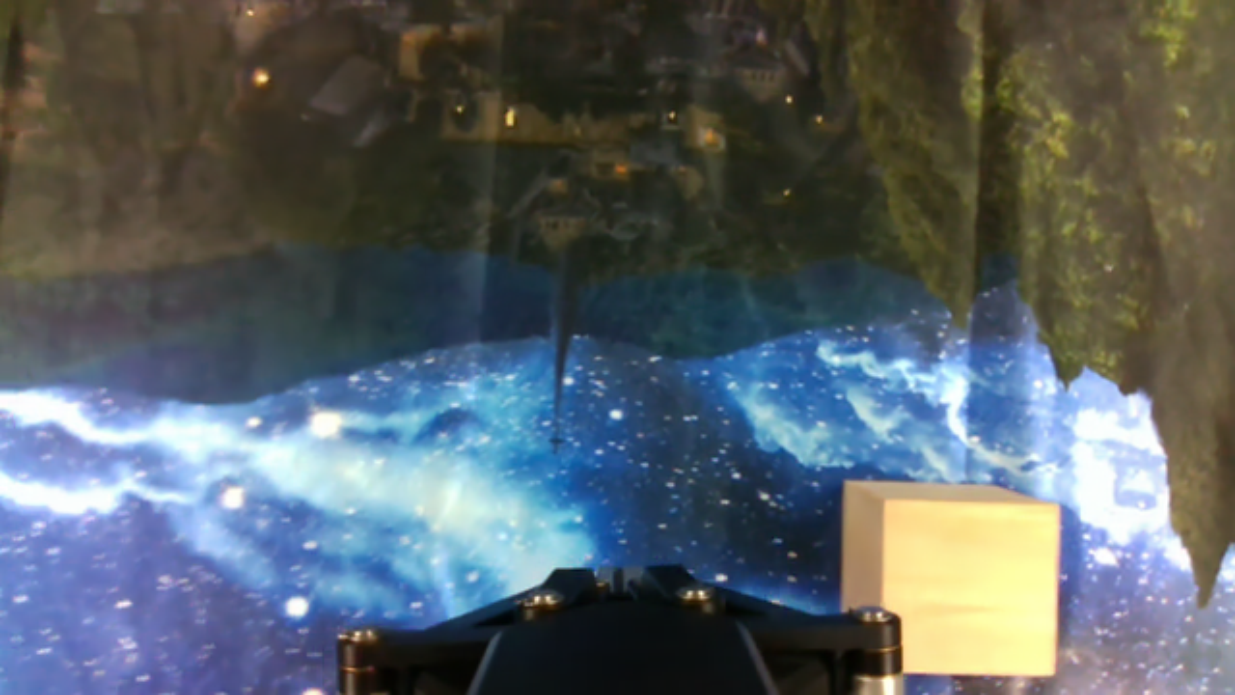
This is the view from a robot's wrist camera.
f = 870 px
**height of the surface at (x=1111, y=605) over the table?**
0.0in

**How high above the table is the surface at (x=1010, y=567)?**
2.1in

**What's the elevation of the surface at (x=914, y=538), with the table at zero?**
2.1in

